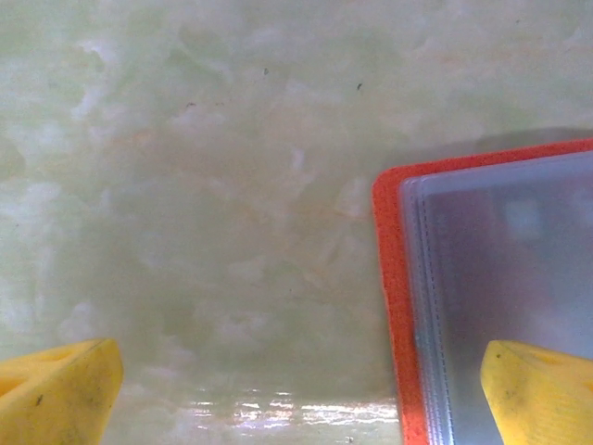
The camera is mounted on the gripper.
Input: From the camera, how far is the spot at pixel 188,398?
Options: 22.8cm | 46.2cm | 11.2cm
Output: 11.2cm
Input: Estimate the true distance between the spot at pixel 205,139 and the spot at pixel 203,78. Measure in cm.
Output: 1.8cm.
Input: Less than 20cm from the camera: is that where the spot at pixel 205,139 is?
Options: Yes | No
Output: Yes
